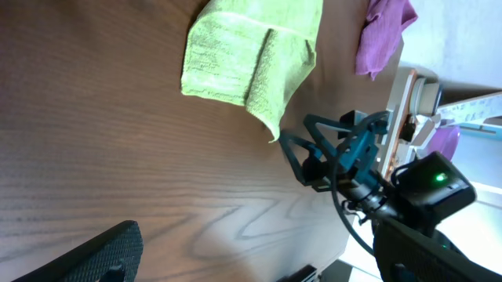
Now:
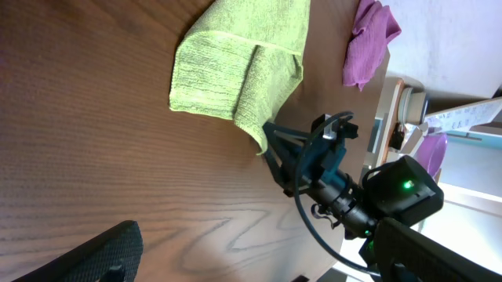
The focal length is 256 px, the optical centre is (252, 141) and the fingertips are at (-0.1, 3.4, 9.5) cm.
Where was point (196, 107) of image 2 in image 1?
[208, 92]
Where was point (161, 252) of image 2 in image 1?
[173, 237]
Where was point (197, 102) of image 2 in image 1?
[209, 86]
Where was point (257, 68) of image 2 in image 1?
[270, 53]
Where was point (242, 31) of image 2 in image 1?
[256, 14]
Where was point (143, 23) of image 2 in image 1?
[154, 3]
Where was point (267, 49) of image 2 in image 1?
[280, 33]
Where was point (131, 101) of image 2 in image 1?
[143, 84]
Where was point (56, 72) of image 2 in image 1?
[68, 52]
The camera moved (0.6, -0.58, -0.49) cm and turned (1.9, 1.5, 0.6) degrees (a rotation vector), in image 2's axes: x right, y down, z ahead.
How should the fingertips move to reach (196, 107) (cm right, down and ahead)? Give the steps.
Match in image 1: (208, 92)
Lens distortion: small
With the camera's turn undone = (208, 92) rotated by (-1.9, -1.5, -0.6) degrees = (201, 101)
Shift in y = 101 - 107 = -6 px, too small to triangulate
Estimated depth ≈ 26.7 cm
Right of the camera = (x - centre x) · depth / focal length = (196 - 252) · 26.7 / 256 = -5.8 cm
Down from the camera = (y - centre y) · depth / focal length = (107 - 141) · 26.7 / 256 = -3.5 cm
From the fingertips = (right, down, depth) - fingertips = (-5.8, -3.5, 26.7) - (-0.1, 3.4, 9.5) = (-5.7, -6.9, 17.2) cm
Between the fingers? no
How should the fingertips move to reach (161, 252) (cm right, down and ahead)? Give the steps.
Match in image 1: (173, 237)
Lens distortion: small
With the camera's turn undone = (173, 237) rotated by (-1.9, -1.5, -0.6) degrees = (166, 249)
Shift in x = 166 - 161 = 5 px, too small to triangulate
Estimated depth ≈ 27.4 cm
Right of the camera = (x - centre x) · depth / focal length = (161 - 252) · 27.4 / 256 = -9.7 cm
Down from the camera = (y - centre y) · depth / focal length = (252 - 141) · 27.4 / 256 = 11.9 cm
From the fingertips = (right, down, depth) - fingertips = (-9.7, 11.9, 27.4) - (-0.1, 3.4, 9.5) = (-9.6, 8.5, 17.9) cm
Between the fingers? no
